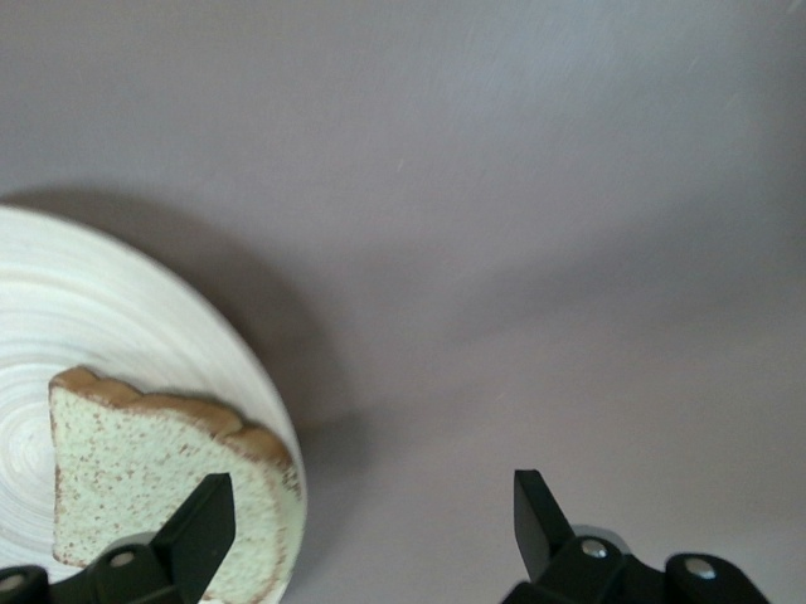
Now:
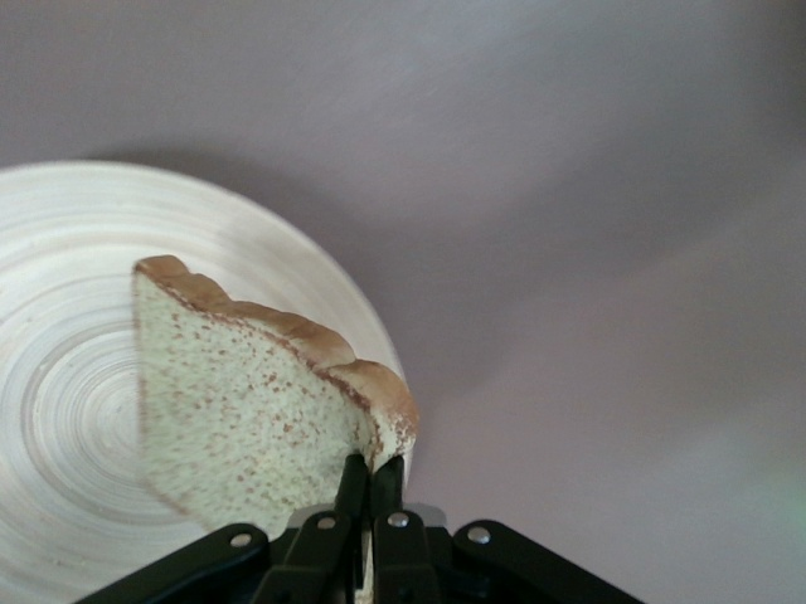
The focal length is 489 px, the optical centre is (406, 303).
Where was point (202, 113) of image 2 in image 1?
[136, 157]
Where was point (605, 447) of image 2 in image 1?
hidden
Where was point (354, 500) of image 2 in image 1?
on the gripper
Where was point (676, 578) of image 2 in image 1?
out of view
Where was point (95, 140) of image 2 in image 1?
[30, 172]
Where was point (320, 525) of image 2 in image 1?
on the gripper
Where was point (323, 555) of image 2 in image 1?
on the gripper
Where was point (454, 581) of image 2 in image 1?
on the gripper
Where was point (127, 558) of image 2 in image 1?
hidden
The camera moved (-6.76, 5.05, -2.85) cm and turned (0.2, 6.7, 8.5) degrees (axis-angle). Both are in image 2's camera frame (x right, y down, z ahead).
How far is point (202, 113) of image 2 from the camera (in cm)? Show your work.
Same point in image 1: (136, 157)
Lens distortion: small
Corrected for the turn = (136, 157) rotated by (-0.2, -6.7, -8.5) degrees = (36, 197)
Disparity in x = 36 - 202 = -166 px
Pixels from centre = 36 - 406 = -370 px
Depth = (focal length × move right - pixels from centre × move ahead) / disparity = (489 × (-6.76) - (-370) × (-2.85)) / (-166) = (-3305.64 - 1054.5) / (-166) = -4360.14 / (-166) = 26.3 cm
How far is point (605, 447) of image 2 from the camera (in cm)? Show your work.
Same point in image 1: hidden, so can't triangulate
Depth by eye ≈ 35.5 cm
